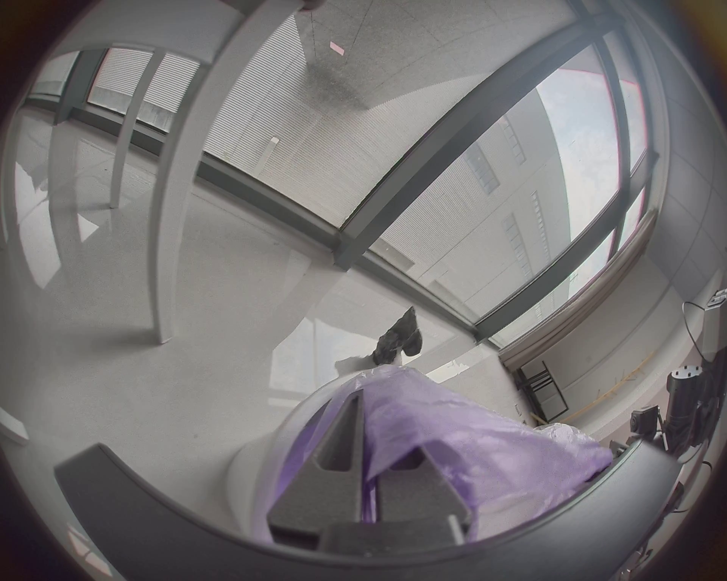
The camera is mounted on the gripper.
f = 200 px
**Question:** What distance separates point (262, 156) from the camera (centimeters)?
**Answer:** Around 53.2 cm

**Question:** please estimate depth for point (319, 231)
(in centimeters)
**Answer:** Around 71.2 cm

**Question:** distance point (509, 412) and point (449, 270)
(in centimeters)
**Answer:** Around 113.5 cm

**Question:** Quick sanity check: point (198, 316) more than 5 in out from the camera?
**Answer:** Yep

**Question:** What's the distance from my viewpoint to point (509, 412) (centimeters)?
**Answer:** Around 106.3 cm

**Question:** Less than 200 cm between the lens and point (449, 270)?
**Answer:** Yep

